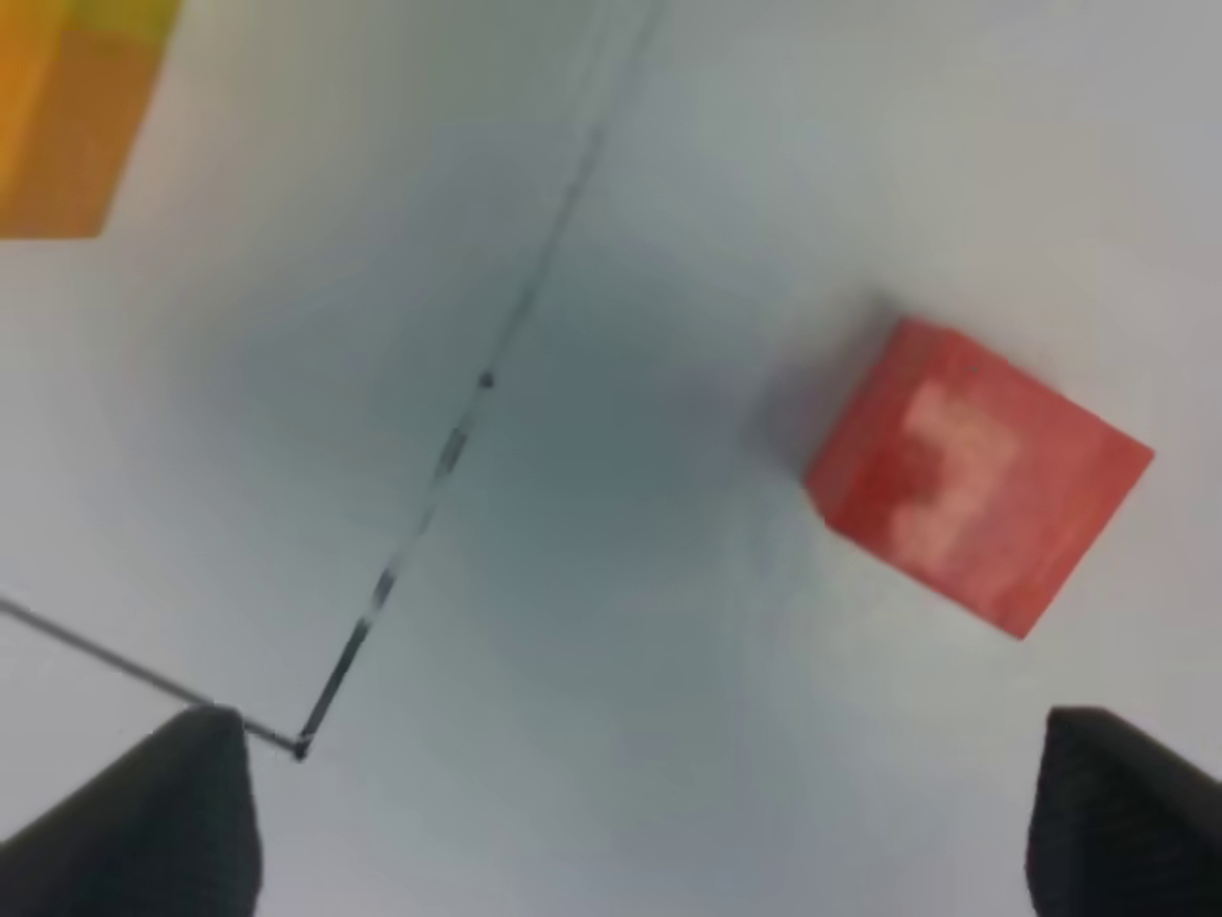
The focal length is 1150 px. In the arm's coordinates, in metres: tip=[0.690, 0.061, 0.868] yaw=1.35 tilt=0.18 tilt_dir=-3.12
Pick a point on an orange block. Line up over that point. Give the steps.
Orange block: pixel (79, 58)
Spot straight below the gripper: (661, 479)
Error right in the picture ~ -0.106 m
Error up in the picture ~ 0.083 m
Picture right, in the arm's axes = (cos(yaw), sin(yaw)) = (cos(1.35), sin(1.35)) = (0.219, 0.976)
Picture up, in the arm's axes = (-sin(yaw), cos(yaw)) = (-0.976, 0.219)
Move = error right * picture right + error up * picture up = -0.106 * (0.219, 0.976) + 0.083 * (-0.976, 0.219) = (-0.104, -0.085) m
New position = tip + move = (0.690, 0.061) + (-0.104, -0.085) = (0.586, -0.024) m
Length of the move = sqrt((-0.104)**2 + (-0.085)**2) = 0.134 m
Lined up before the move (within 0.02 m)? 0.134 >= 0.02, so no
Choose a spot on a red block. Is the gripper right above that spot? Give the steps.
Red block: pixel (969, 476)
Spot straight below the gripper: (661, 479)
Error right in the picture ~ 0.054 m
Error up in the picture ~ 0.009 m
Picture right, in the arm's axes = (cos(yaw), sin(yaw)) = (cos(1.35), sin(1.35)) = (0.219, 0.976)
Picture up, in the arm's axes = (-sin(yaw), cos(yaw)) = (-0.976, 0.219)
Move = error right * picture right + error up * picture up = 0.054 * (0.219, 0.976) + 0.009 * (-0.976, 0.219) = (0.003, 0.055) m
New position = tip + move = (0.690, 0.061) + (0.003, 0.055) = (0.693, 0.116) m
Length of the move = sqrt(0.003**2 + 0.055**2) = 0.055 m
Lined up (within 0.02 m)? 0.055 >= 0.02, so no
